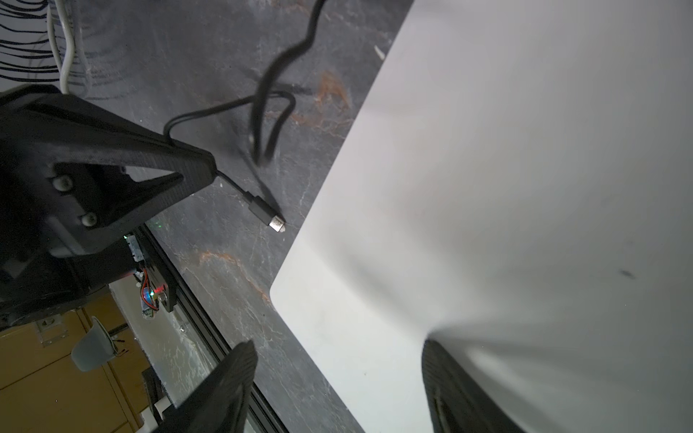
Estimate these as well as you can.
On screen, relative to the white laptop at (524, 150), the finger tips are lower.
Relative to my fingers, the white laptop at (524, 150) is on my right.
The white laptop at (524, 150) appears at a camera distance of 63mm.
